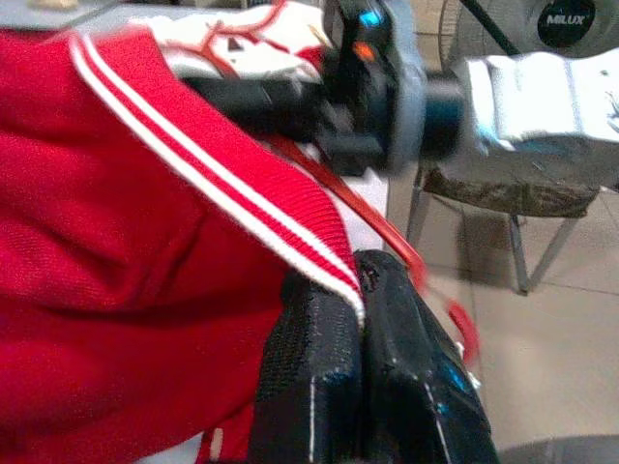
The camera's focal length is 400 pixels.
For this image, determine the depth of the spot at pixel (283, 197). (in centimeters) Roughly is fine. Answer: About 8 centimeters from the camera.
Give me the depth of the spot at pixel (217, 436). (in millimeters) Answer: I'd estimate 197 millimeters.
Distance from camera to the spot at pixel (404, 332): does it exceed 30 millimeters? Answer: Yes
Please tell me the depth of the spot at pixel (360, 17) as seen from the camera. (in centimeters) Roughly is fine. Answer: That's 18 centimeters.
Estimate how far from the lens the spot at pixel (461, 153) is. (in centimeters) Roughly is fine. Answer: Maybe 18 centimeters.
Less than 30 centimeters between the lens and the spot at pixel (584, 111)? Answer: Yes
